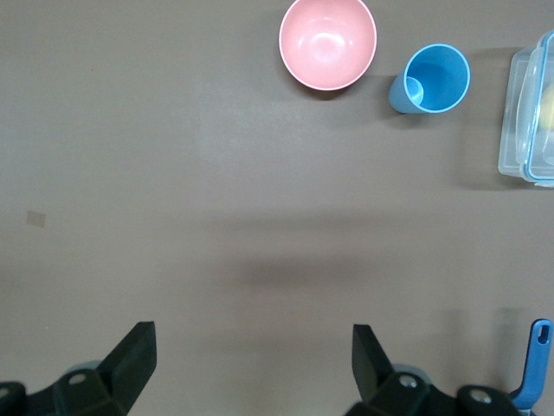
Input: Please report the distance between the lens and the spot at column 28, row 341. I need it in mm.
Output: 584 mm
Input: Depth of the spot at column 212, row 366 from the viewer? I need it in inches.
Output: 23.1 in
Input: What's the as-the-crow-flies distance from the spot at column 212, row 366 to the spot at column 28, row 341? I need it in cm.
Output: 32.7 cm
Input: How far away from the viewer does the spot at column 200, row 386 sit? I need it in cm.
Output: 59.4 cm
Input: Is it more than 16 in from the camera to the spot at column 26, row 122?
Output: Yes
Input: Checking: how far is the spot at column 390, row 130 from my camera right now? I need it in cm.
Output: 52.8 cm
